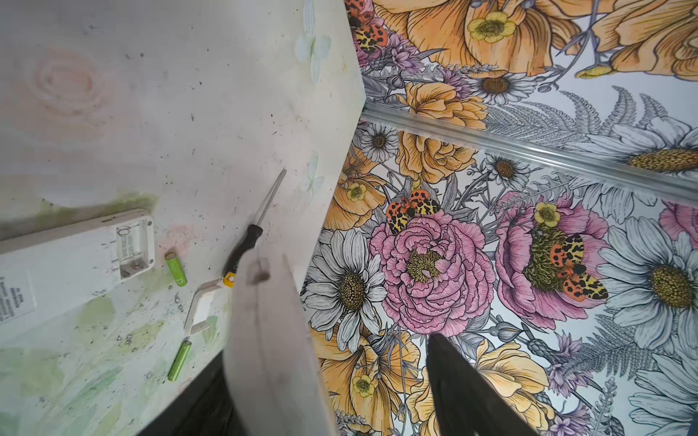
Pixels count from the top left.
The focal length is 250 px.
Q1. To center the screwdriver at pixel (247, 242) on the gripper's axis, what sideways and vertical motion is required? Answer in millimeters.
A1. left by 134, down by 115

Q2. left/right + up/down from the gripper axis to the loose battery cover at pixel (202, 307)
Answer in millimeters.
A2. left by 180, down by 167

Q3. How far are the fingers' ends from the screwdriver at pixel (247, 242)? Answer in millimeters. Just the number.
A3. 302

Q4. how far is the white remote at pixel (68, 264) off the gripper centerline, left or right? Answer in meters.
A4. left by 0.183

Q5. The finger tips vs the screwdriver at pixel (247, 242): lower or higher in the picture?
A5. lower

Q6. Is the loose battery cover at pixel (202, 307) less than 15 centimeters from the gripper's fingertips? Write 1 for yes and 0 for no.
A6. 0

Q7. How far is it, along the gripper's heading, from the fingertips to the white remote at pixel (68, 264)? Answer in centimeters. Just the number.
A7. 7.3

